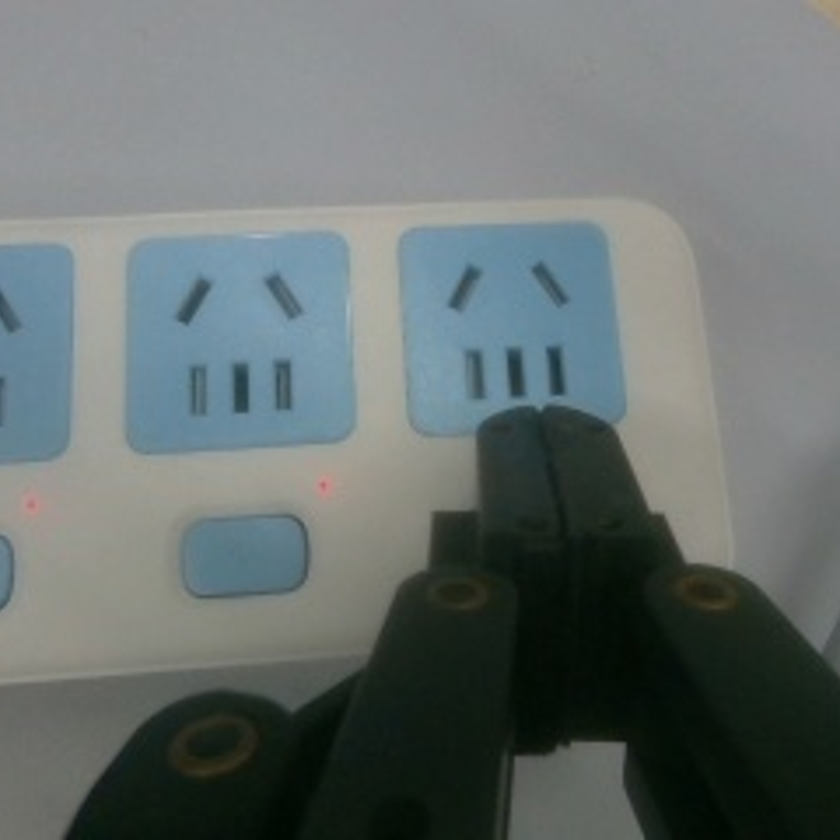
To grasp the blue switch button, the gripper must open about 1.2 cm.
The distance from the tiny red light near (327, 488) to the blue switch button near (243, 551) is 1.5 cm.
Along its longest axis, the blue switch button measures 1.8 cm.
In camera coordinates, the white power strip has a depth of 11.5 cm.
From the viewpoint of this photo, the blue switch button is 11.1 cm away.
